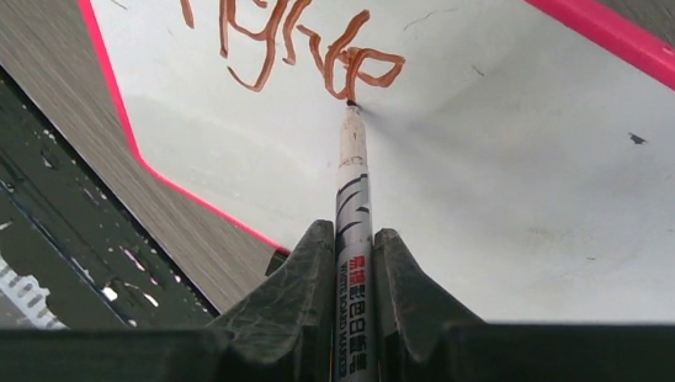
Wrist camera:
Operator: how far away is point (293,89) from point (437,201)
A. 1.9 inches B. 2.7 inches
Robot: B.
Operator: Can you see whether point (325,12) or point (408,136) is farther from the camera?
A. point (408,136) B. point (325,12)
Robot: A.
Operator: How far is point (158,67) from me, looking through this camera?
A. 15.2 inches B. 8.9 inches C. 5.3 inches
Robot: B.
Operator: the depth at point (437,201)?
A. 14.2 inches B. 2.6 inches C. 4.6 inches D. 8.1 inches
Robot: D.
Operator: For this image, determine the depth of point (226,107).
A. 9.0 inches B. 4.5 inches
Robot: A.
